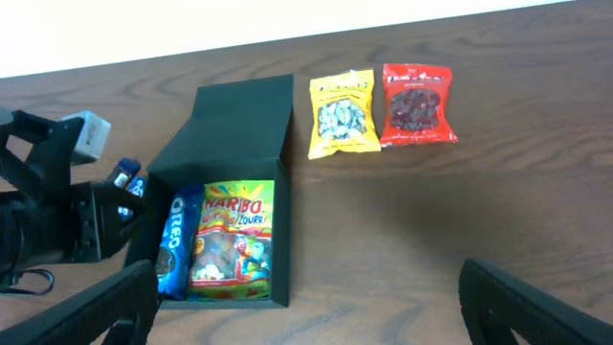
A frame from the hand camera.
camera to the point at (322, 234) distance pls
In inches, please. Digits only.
17.4

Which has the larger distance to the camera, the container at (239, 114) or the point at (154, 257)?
container at (239, 114)

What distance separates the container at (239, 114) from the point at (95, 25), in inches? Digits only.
17.0

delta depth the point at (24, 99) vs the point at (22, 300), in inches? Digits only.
10.1

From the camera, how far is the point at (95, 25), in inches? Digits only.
26.9

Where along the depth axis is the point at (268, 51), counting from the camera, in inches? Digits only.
25.9

